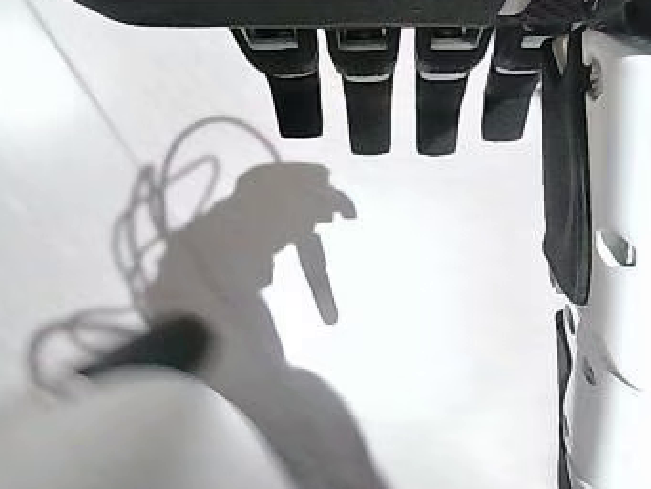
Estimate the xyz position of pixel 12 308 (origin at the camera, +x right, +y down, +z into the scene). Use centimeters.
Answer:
(-15.8, 3.1, 34.4)

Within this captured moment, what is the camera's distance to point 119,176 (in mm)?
341

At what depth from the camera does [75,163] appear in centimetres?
34.0

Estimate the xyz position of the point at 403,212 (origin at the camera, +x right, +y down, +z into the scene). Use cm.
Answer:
(4.3, -1.7, 34.5)

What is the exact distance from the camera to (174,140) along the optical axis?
340 millimetres

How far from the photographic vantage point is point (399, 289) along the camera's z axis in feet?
1.144

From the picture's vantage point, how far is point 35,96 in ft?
1.104

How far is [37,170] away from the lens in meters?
0.340

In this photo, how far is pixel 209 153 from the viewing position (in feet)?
1.119

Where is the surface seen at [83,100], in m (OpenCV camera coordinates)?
(-0.125, -0.076, 0.337)

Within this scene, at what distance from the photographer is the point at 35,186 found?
340mm

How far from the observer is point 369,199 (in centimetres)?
34.4
